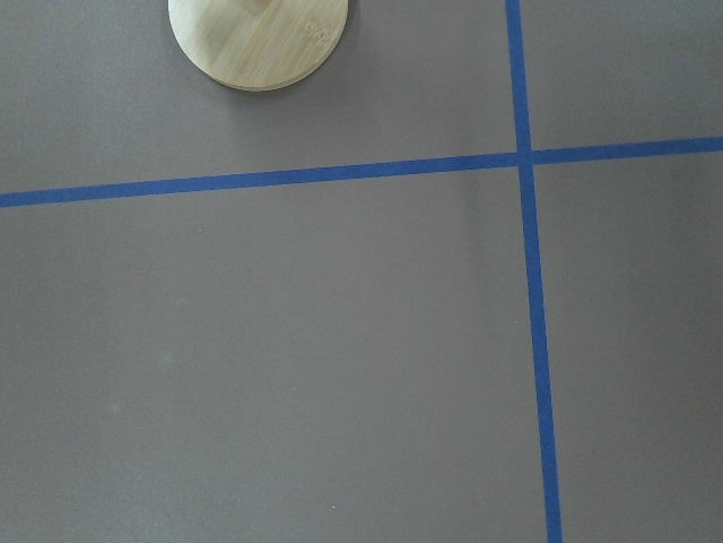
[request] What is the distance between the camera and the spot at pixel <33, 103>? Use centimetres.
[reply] The camera is 38.4 cm from the spot at pixel <33, 103>.
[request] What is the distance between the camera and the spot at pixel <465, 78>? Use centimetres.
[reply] The camera is 36.8 cm from the spot at pixel <465, 78>.
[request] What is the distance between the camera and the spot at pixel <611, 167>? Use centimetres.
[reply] The camera is 36.2 cm from the spot at pixel <611, 167>.
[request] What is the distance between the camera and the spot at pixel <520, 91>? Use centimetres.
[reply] The camera is 36.6 cm from the spot at pixel <520, 91>.
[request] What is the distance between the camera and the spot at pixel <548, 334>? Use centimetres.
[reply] The camera is 36.1 cm from the spot at pixel <548, 334>.
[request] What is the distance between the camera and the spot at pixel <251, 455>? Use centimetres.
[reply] The camera is 37.1 cm from the spot at pixel <251, 455>.
